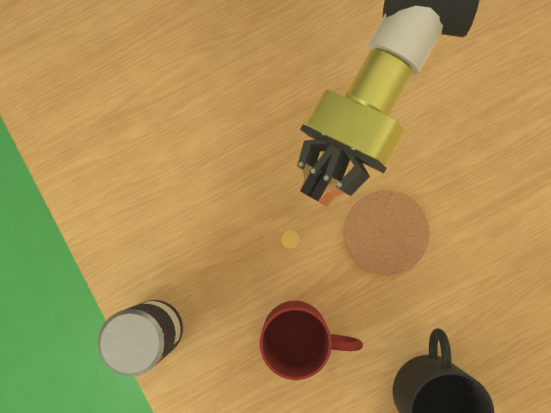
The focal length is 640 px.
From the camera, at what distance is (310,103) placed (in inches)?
30.12

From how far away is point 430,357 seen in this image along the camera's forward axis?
715 millimetres

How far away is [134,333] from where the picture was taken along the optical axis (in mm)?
631

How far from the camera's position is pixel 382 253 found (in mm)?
748

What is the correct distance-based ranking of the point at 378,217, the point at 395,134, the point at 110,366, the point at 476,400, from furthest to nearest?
the point at 378,217 > the point at 476,400 > the point at 110,366 > the point at 395,134

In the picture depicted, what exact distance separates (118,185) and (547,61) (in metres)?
0.53

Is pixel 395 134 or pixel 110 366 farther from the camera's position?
pixel 110 366

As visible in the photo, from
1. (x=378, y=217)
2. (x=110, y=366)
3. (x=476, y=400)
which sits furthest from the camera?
(x=378, y=217)

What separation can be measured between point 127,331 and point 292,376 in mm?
174

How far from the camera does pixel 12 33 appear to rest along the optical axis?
778mm

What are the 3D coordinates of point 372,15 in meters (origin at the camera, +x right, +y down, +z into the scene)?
(0.116, -0.230, 0.771)

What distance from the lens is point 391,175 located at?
75.8 centimetres

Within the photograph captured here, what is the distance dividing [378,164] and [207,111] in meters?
0.28

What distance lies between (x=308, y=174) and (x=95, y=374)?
1137 millimetres

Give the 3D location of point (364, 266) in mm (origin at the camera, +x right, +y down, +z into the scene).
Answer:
(104, 70, 747)

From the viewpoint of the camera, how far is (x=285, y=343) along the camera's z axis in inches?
29.27

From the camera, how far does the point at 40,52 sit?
0.78m

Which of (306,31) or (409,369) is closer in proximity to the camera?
(409,369)

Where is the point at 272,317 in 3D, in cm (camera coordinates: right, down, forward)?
(-0.3, 11.5, 66.5)

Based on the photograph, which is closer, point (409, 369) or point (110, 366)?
point (110, 366)

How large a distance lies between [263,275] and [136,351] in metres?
0.18

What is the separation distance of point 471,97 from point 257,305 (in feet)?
1.16

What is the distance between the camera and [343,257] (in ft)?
2.47
